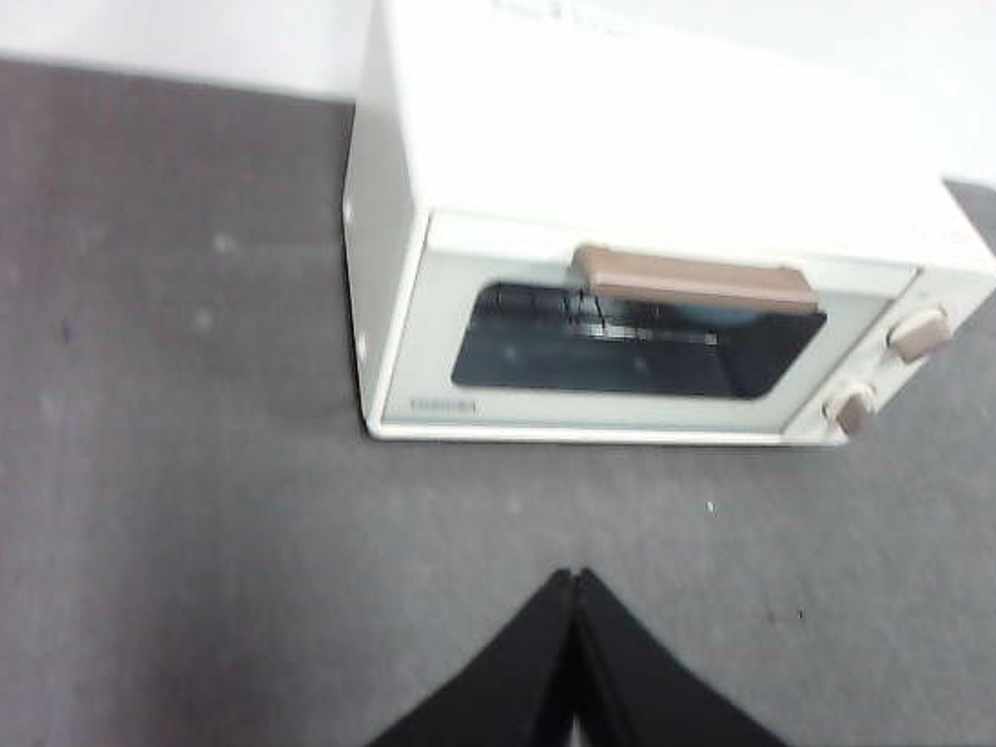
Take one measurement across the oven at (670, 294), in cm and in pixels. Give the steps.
Physical size ≈ 26.9 cm
Opposite edges: (668, 443), (676, 35)
Apparent size = √((676 − 668)² + (443 − 35)²) = 408 px
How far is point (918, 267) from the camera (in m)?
0.473
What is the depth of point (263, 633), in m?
0.429
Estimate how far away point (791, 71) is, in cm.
57.1
